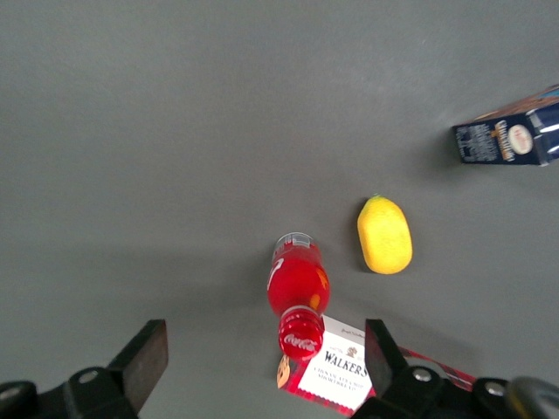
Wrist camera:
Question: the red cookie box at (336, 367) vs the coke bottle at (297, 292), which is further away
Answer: The red cookie box

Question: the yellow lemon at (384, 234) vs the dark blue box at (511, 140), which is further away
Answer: The yellow lemon

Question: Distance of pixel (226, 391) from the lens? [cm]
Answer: 41.0 centimeters

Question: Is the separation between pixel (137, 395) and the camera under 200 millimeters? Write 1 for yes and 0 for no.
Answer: 1

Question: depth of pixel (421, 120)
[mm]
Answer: 364 millimeters

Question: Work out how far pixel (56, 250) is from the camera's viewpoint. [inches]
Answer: 15.0 inches

